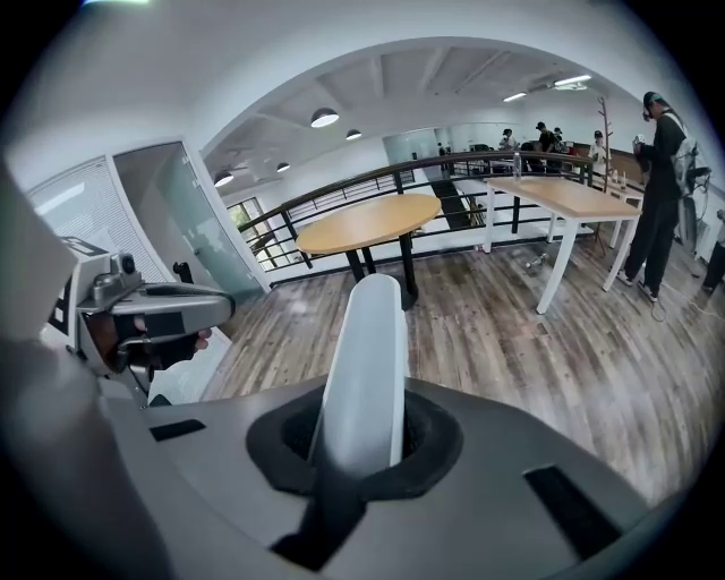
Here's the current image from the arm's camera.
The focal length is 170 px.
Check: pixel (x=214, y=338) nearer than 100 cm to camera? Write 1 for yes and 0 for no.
0
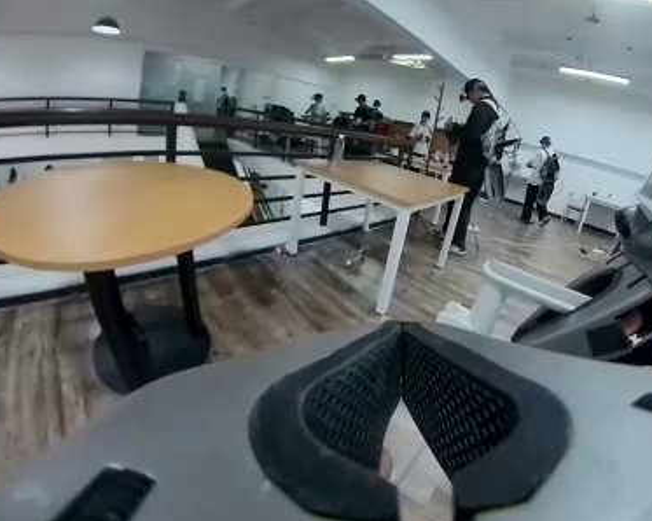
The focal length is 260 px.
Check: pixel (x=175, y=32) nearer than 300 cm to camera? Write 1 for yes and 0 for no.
0
